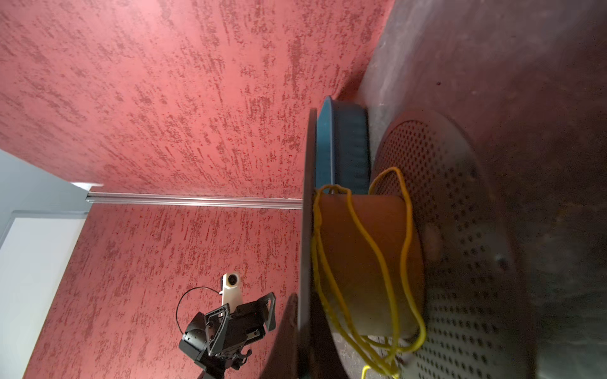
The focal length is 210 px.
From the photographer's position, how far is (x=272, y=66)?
0.394 metres

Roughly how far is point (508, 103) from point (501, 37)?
0.044 metres

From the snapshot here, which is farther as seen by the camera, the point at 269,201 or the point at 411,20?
the point at 269,201

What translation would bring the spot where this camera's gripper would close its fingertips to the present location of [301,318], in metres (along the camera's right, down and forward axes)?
(0.002, -0.011, -0.027)

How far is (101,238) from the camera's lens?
0.860 meters

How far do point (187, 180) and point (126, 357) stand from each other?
59.9cm

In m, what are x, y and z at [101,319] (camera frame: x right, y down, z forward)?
(-0.707, 0.452, 0.759)

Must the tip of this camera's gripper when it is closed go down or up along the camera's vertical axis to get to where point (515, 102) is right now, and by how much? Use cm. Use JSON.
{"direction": "up", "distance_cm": 9.8}

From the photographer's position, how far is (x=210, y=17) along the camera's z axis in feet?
1.054

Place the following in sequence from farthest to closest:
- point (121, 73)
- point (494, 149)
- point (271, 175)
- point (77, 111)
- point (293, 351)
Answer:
point (271, 175), point (77, 111), point (121, 73), point (494, 149), point (293, 351)

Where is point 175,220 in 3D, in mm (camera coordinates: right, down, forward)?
(-537, 148, 920)

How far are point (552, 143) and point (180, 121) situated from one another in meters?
0.592

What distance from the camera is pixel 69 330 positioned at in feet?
2.420

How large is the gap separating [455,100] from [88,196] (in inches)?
50.04

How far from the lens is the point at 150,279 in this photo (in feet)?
2.702

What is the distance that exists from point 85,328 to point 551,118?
1.199 m

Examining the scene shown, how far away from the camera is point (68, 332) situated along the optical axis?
735 mm

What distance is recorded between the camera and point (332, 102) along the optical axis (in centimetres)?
34.1

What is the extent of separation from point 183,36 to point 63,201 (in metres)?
1.022

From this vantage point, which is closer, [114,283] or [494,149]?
[494,149]

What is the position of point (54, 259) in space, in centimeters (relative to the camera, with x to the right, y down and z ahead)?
(-94.8, 27.2, 82.2)

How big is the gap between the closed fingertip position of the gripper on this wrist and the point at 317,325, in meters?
0.023

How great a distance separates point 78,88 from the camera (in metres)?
0.427

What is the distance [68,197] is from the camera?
900 millimetres

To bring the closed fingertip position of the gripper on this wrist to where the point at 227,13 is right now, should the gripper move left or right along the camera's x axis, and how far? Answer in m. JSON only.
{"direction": "left", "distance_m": 0.106}

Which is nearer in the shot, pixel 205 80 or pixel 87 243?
pixel 205 80

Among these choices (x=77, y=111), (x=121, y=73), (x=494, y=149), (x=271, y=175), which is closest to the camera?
(x=494, y=149)
